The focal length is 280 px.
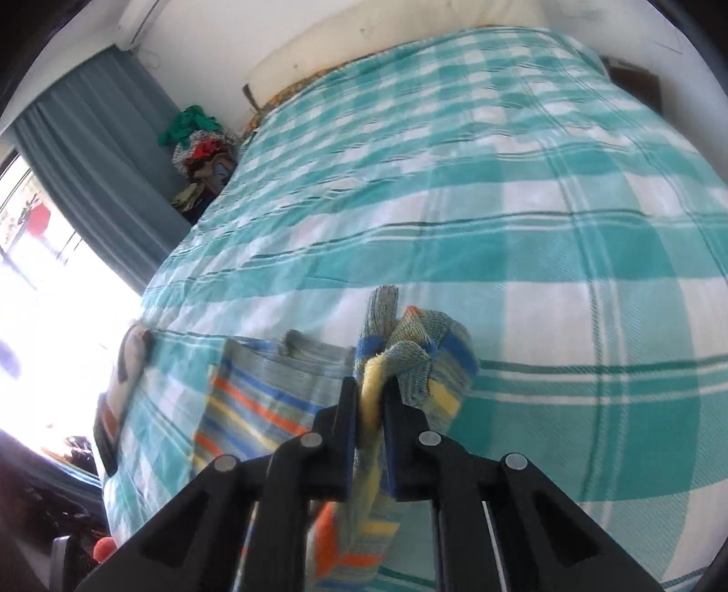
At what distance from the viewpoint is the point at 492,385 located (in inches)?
7.11

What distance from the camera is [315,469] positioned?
0.068m

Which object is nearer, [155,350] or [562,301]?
[562,301]

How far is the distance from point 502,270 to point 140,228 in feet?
6.728

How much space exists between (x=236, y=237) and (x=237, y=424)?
20.35 inches

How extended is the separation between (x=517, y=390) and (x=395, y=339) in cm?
10.6

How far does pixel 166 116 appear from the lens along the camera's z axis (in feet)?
4.506

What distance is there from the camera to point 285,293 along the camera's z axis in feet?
1.214

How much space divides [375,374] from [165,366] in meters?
0.543

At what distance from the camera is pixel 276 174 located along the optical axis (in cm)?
84.3

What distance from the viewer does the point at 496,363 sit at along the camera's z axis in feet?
0.617

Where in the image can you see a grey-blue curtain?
(90, 159)

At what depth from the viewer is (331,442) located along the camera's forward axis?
0.249 feet

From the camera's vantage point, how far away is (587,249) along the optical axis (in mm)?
193

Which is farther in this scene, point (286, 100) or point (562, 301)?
point (286, 100)

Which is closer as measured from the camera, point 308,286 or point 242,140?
point 308,286

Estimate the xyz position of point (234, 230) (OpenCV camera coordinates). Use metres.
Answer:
(-0.367, -0.226, 0.685)

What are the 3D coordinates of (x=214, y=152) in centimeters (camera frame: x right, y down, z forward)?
(-115.3, -119.7, 162.2)
